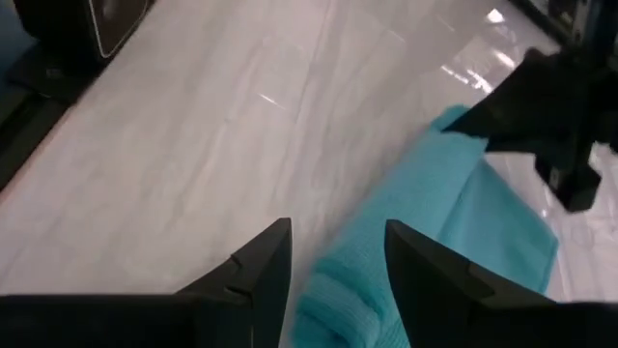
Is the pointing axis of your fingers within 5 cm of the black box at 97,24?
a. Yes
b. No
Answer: b. No
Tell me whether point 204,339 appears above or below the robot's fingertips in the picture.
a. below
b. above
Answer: a. below
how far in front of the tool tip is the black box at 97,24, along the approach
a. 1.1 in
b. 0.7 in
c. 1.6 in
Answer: c. 1.6 in
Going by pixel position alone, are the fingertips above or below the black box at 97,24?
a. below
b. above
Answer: a. below
